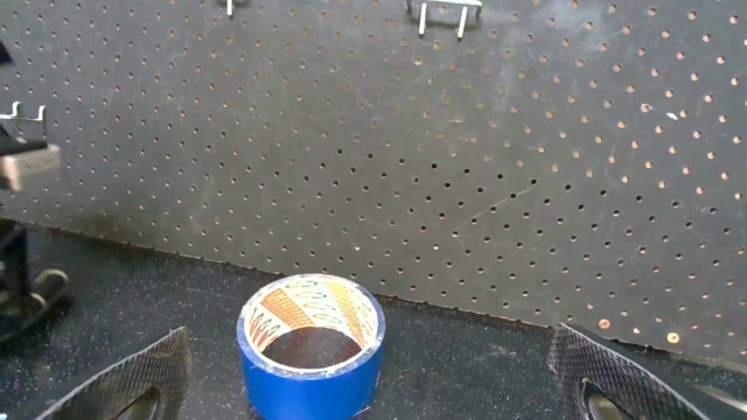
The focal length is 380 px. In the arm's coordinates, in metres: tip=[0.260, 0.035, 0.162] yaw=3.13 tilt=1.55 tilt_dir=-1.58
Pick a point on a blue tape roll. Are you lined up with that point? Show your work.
Blue tape roll: pixel (311, 343)
Going straight down, the gripper lands: below the image
Offset right in the image ≈ -0.033 m
Offset up in the image ≈ 0.127 m
Image right, in the arm's axes = (cos(yaw), sin(yaw)) = (cos(3.13), sin(3.13)) = (-1.000, 0.012)
Image up, in the arm's axes = (-sin(yaw), cos(yaw)) = (-0.012, -1.000)
Move = offset right × image right + offset up × image up = -0.033 × (-1.000, 0.012) + 0.127 × (-0.012, -1.000) = (0.031, -0.127) m
Goal = tip + move = (0.260, 0.035) + (0.031, -0.127) = (0.291, -0.092) m
Distance to move = √(0.031² + (-0.127)²) = 0.131 m
Lined up (within 0.02 m)? 0.131 ≥ 0.02, so no
